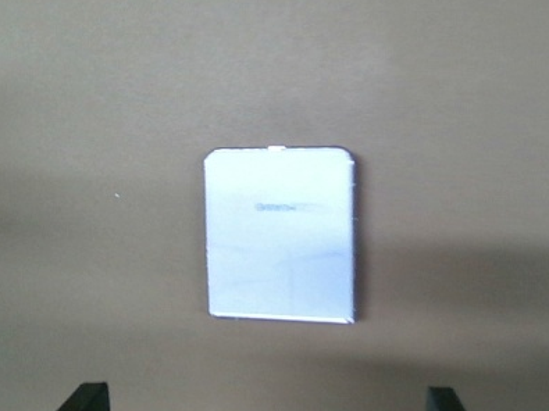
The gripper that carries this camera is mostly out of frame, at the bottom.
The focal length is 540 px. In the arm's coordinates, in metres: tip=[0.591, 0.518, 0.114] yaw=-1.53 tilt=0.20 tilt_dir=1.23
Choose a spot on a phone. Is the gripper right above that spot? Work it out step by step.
Phone: at (281, 235)
Where the gripper would land: (321, 319)
Offset right in the picture ≈ -0.019 m
Offset up in the picture ≈ 0.041 m
Picture right, in the arm's axes = (cos(yaw), sin(yaw)) = (cos(-1.53), sin(-1.53)) = (0.041, -0.999)
Picture up, in the arm's axes = (-sin(yaw), cos(yaw)) = (0.999, 0.041)
Move = offset right × picture right + offset up × picture up = -0.019 × (0.041, -0.999) + 0.041 × (0.999, 0.041) = (0.040, 0.021) m
Goal = tip + move = (0.591, 0.518) + (0.040, 0.021) = (0.631, 0.539) m
Length of the move = √(0.040² + 0.021²) = 0.045 m
Lined up (within 0.02 m)? 0.045 ≥ 0.02, so no
